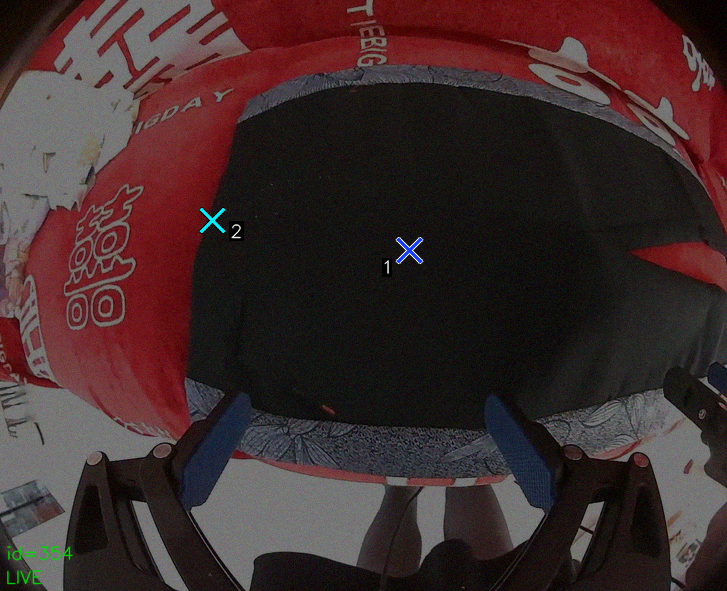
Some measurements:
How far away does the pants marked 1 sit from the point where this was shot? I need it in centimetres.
17.8 cm
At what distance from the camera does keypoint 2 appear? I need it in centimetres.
21.7 cm
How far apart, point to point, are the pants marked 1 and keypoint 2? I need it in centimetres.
17.6 cm
